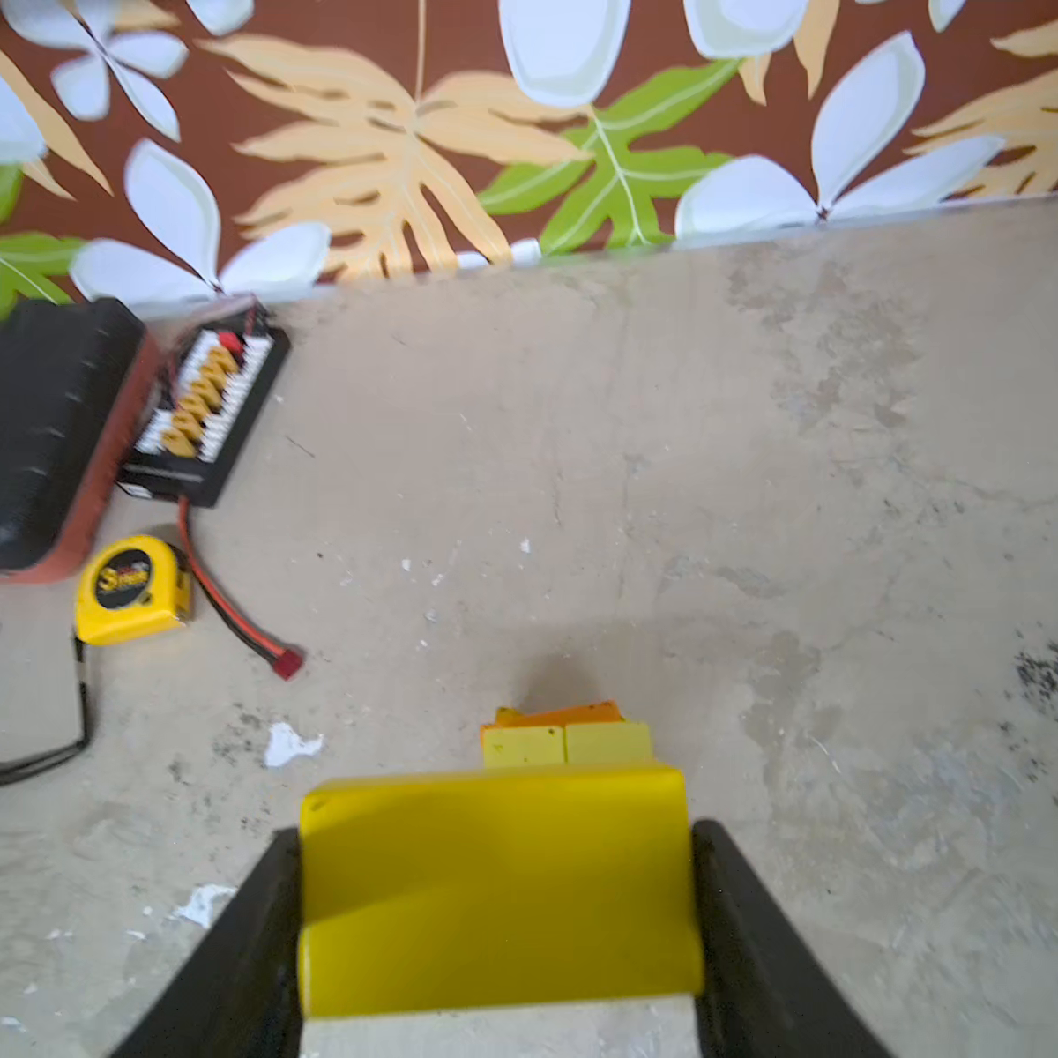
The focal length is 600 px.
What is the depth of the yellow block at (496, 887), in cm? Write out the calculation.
Actual size ≈ 5.6 cm
Edges: (302, 900), (692, 875)
Size in pixels = √((692 − 302)² + (900 − 875)²) = 391 px
Depth = focal length × actual size ÷ size in pixels = 600 × 5.6 ÷ 391 = 8.6 cm
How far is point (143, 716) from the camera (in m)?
0.326
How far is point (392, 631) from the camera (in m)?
0.334
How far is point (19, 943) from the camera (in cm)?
28.2
